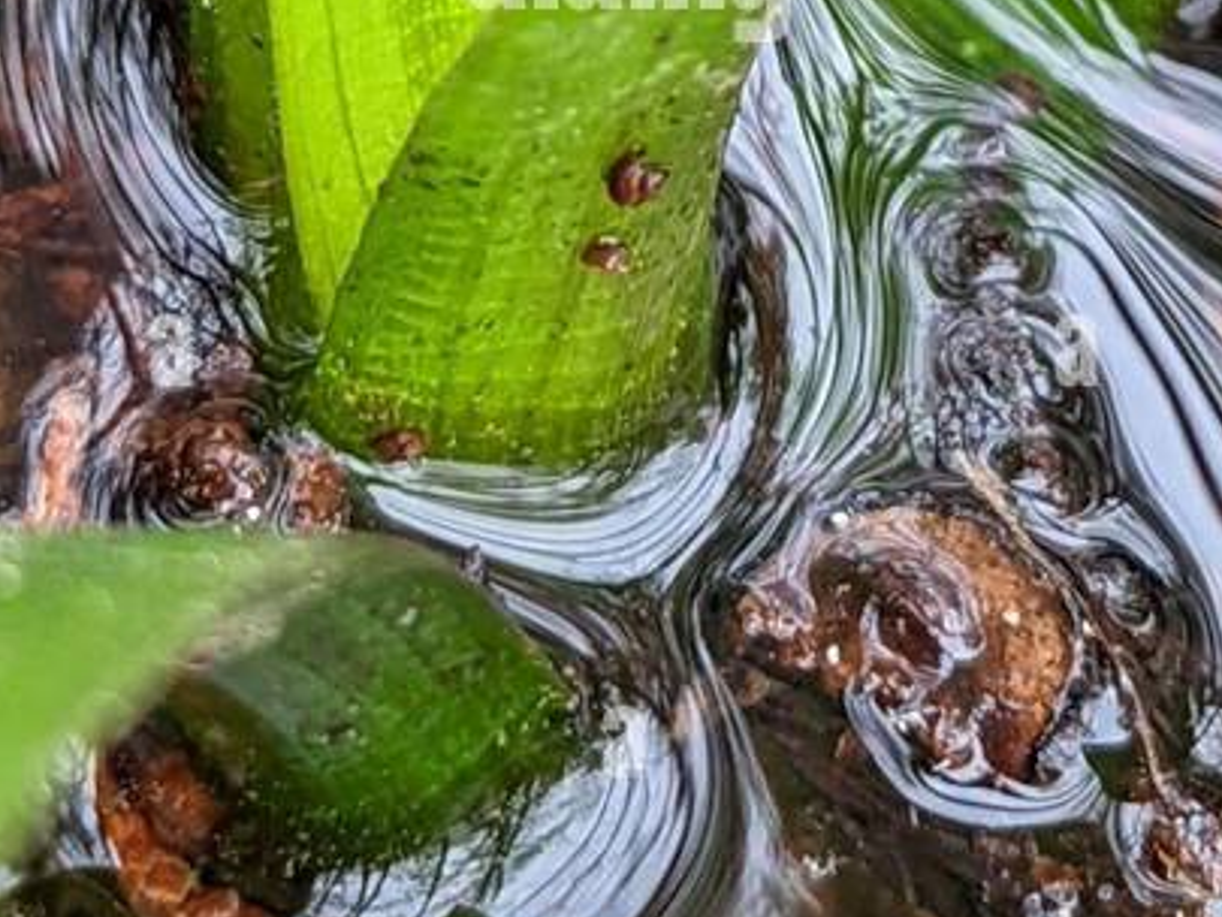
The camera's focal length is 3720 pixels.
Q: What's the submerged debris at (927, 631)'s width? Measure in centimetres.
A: 1.6
